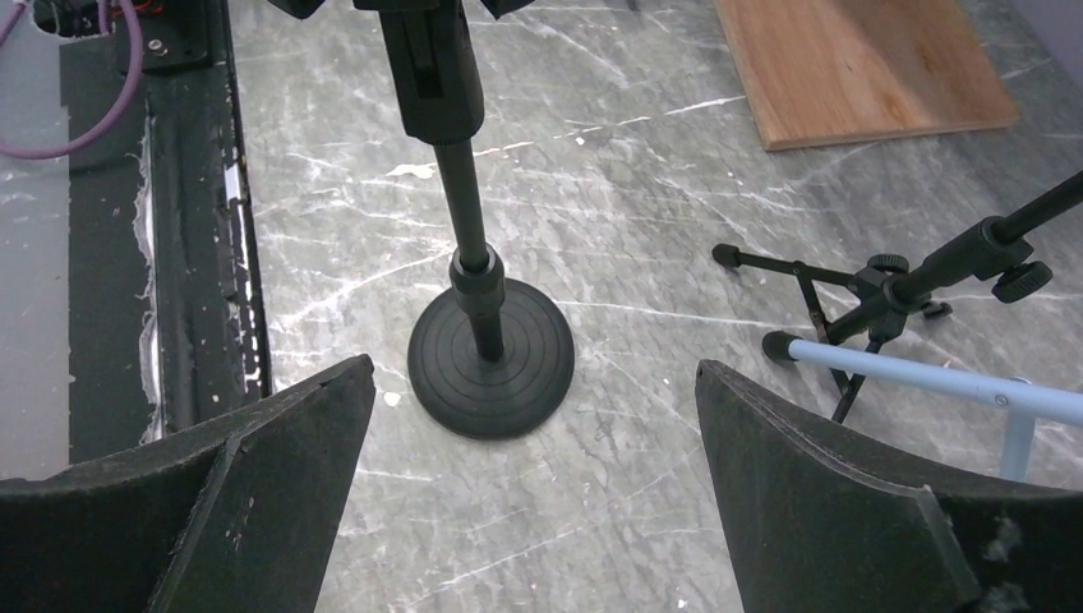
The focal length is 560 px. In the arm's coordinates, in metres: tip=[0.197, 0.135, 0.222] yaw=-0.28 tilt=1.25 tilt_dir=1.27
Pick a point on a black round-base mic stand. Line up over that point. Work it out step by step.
Black round-base mic stand: pixel (491, 356)
Going straight down, the gripper lands at: (527, 462)
Error right in the image ≈ -0.024 m
Error up in the image ≈ 0.062 m
Image right, in the arm's axes = (cos(yaw), sin(yaw)) = (cos(-0.28), sin(-0.28)) = (0.961, -0.276)
Image up, in the arm's axes = (-sin(yaw), cos(yaw)) = (0.276, 0.961)
Move = error right × image right + error up × image up = -0.024 × (0.961, -0.276) + 0.062 × (0.276, 0.961) = (-0.006, 0.066) m
Target = tip + move = (0.197, 0.135) + (-0.006, 0.066) = (0.191, 0.201) m
Length of the move = √((-0.006)² + 0.066²) = 0.066 m
Already lined up (within 0.02 m)? 0.066 ≥ 0.02, so no
